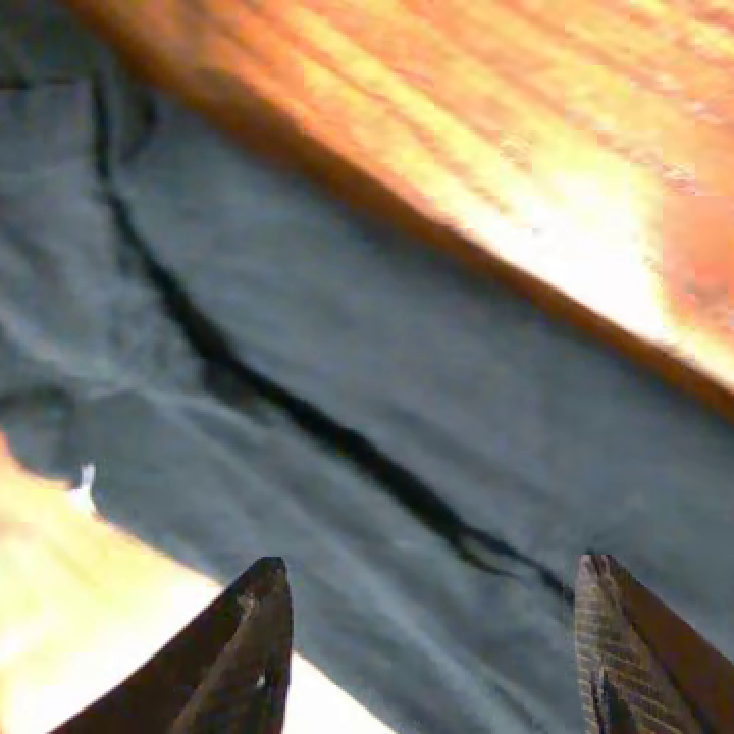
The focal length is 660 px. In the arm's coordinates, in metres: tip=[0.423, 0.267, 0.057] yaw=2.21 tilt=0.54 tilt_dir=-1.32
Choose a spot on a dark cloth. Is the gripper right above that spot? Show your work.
Dark cloth: pixel (333, 410)
Going straight down, the gripper lands at: (571, 459)
Error right in the image ≈ -0.067 m
Error up in the image ≈ 0.002 m
Image right, in the arm's axes = (cos(yaw), sin(yaw)) = (cos(2.21), sin(2.21)) = (-0.597, 0.803)
Image up, in the arm's axes = (-sin(yaw), cos(yaw)) = (-0.803, -0.597)
Move = error right × image right + error up × image up = -0.067 × (-0.597, 0.803) + 0.002 × (-0.803, -0.597) = (0.038, -0.055) m
Goal = tip + move = (0.423, 0.267) + (0.038, -0.055) = (0.461, 0.212) m
Distance to move = √(0.038² + (-0.055)²) = 0.067 m
Lined up (within 0.02 m)? 0.067 ≥ 0.02, so no
